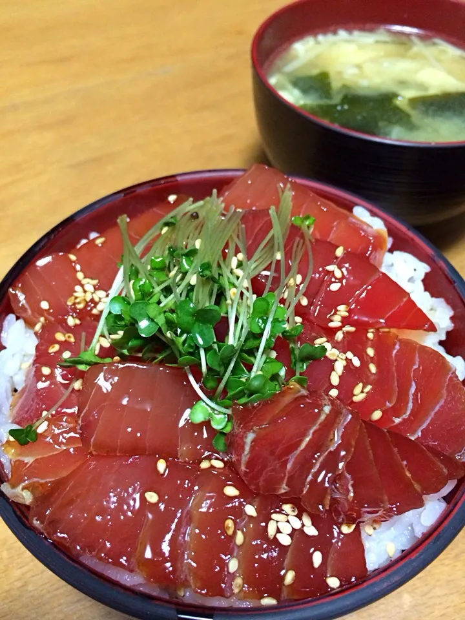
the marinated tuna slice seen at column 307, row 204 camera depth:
291 mm
